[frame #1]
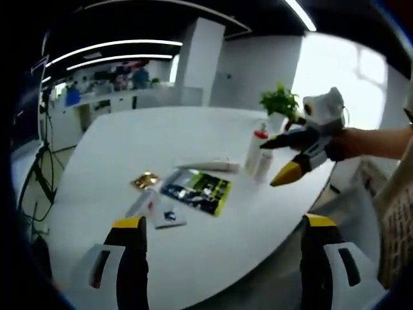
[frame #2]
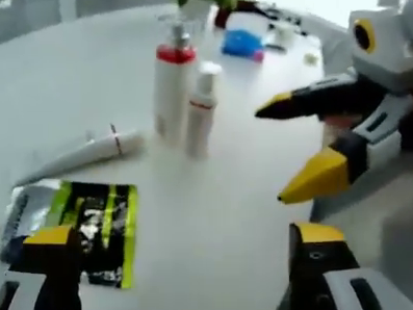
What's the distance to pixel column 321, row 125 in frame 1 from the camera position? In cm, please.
18
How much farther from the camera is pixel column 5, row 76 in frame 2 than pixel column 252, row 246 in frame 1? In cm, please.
15
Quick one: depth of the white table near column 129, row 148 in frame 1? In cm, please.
42
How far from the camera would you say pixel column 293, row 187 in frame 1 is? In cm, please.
39
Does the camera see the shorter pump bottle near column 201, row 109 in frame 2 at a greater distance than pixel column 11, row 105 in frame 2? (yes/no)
No.
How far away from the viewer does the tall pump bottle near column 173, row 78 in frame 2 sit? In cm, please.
23
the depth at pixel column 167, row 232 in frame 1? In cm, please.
21
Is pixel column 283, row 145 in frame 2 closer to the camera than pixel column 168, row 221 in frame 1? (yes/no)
No.
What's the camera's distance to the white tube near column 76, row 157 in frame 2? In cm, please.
23
